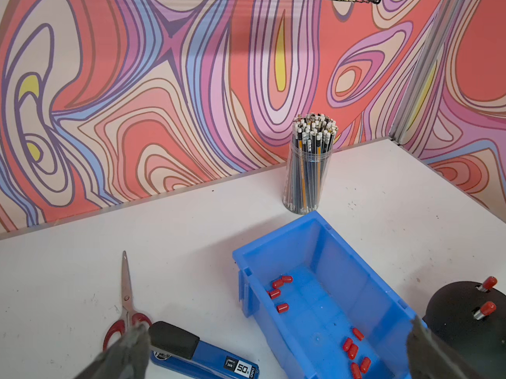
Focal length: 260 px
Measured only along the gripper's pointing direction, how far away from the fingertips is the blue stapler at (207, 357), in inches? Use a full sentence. In the gripper's forward direction, the gap from the tips to the blue stapler at (207, 357) measures 5.4 inches.
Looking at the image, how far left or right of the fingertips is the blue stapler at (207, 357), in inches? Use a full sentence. The horizontal offset in the image from the tool tip to the blue stapler at (207, 357) is 3.3 inches to the left.
